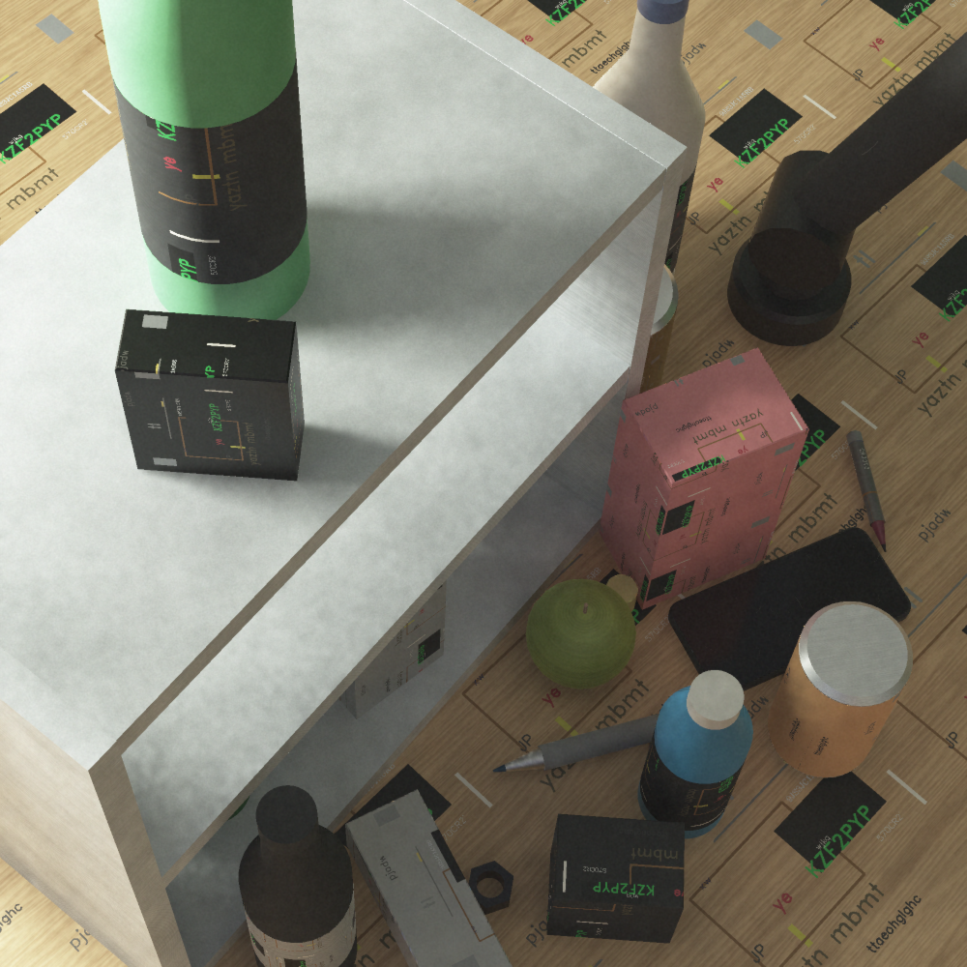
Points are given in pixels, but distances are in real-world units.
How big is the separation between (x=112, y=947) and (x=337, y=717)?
0.192 meters

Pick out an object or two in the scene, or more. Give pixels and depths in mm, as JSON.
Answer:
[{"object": "pen", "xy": [867, 485], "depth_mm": 1345}, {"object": "can", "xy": [839, 688], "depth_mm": 1151}]

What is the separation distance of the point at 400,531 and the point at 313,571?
5.3cm

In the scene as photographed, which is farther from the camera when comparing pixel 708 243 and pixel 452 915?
pixel 708 243

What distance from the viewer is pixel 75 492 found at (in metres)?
0.901

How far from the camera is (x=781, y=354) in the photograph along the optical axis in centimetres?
140.5

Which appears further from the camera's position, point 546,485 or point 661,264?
point 546,485

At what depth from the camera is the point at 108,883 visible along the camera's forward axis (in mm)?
1012

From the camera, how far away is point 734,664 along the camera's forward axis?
1281 millimetres

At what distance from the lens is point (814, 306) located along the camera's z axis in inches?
54.47

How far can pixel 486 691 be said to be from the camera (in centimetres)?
127.5

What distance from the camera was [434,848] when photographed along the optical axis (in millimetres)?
1183

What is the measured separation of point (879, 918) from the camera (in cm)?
121.3

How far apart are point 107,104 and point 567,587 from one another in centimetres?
53.2

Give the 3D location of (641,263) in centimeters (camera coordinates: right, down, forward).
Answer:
(8.4, -11.7, 107.7)

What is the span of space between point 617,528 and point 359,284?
0.380 metres

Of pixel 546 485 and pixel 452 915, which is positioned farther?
pixel 546 485

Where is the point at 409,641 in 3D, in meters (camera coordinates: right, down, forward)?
(-0.044, 0.094, 1.207)
